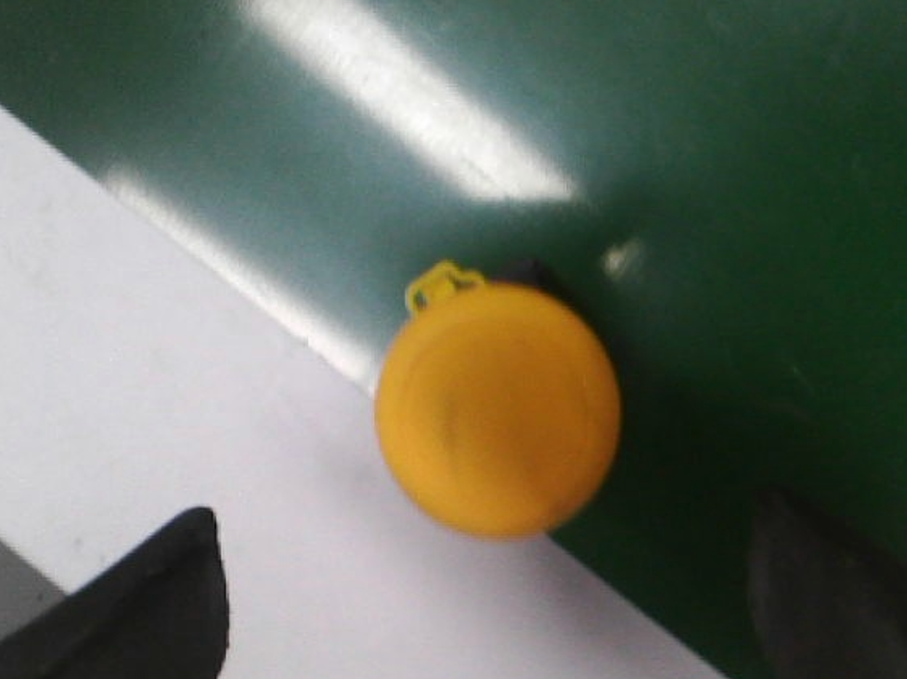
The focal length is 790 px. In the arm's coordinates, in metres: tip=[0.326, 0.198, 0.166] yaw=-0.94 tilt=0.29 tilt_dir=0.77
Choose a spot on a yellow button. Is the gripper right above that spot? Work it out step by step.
Yellow button: pixel (496, 394)
Going straight down, the gripper lands at: (500, 560)
Offset right in the image ~ 0.000 m
Offset up in the image ~ 0.025 m
Image right, in the arm's axes = (cos(yaw), sin(yaw)) = (cos(-0.94), sin(-0.94)) = (0.590, -0.808)
Image up, in the arm's axes = (-sin(yaw), cos(yaw)) = (0.808, 0.590)
Move = offset right * image right + offset up * image up = 0.000 * (0.590, -0.808) + 0.025 * (0.808, 0.590) = (0.020, 0.015) m
Goal = tip + move = (0.326, 0.198) + (0.020, 0.015) = (0.346, 0.213) m
Distance to move = sqrt(0.020**2 + 0.015**2) = 0.025 m
Lined up (within 0.02 m)? 0.025 >= 0.02, so no
